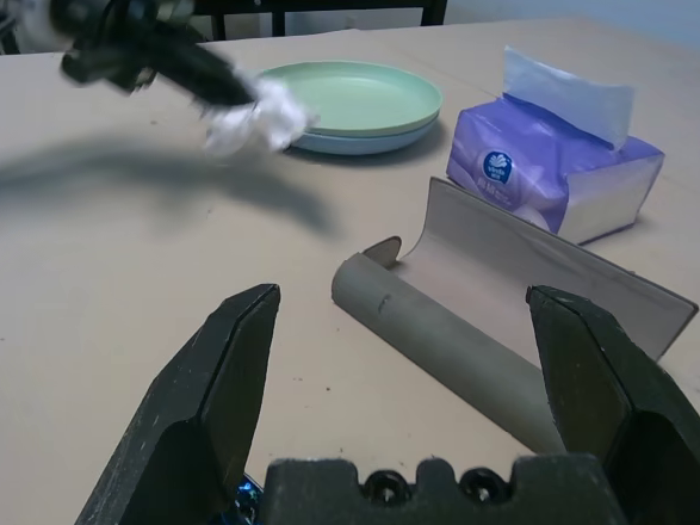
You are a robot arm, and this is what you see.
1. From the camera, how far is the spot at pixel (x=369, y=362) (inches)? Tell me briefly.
Relative to the camera, the spot at pixel (x=369, y=362) sits at a depth of 9.1 inches.
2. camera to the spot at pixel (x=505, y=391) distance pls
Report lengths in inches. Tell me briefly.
From where the picture was taken, the spot at pixel (x=505, y=391) is about 8.0 inches away.
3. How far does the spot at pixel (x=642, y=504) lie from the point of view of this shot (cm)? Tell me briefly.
From the lens, the spot at pixel (x=642, y=504) is about 7.7 centimetres away.
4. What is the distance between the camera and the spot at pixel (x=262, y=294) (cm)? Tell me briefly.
Looking through the camera, the spot at pixel (x=262, y=294) is about 11.3 centimetres away.
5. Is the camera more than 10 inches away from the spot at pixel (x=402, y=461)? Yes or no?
No
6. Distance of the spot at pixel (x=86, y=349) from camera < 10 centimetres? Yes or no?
No
